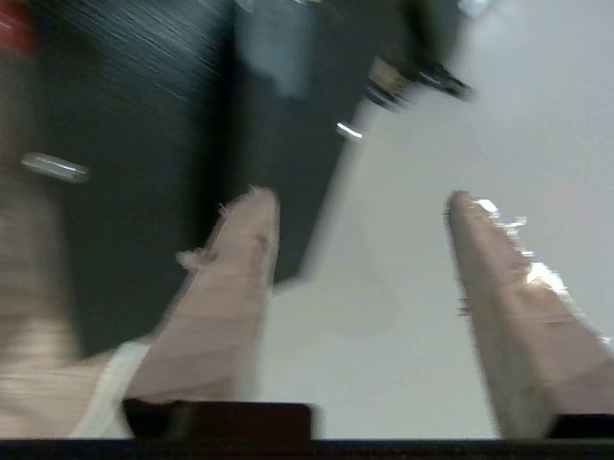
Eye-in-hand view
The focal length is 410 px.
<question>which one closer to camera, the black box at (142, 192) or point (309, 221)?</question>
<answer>the black box at (142, 192)</answer>
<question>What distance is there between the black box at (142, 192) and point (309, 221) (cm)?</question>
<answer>11.7 cm</answer>
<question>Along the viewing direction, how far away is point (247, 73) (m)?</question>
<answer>0.187 m</answer>
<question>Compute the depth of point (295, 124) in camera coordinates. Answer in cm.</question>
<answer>22.1 cm</answer>
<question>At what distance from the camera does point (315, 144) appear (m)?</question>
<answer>0.238 m</answer>
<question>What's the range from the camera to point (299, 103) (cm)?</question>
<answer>21.5 cm</answer>
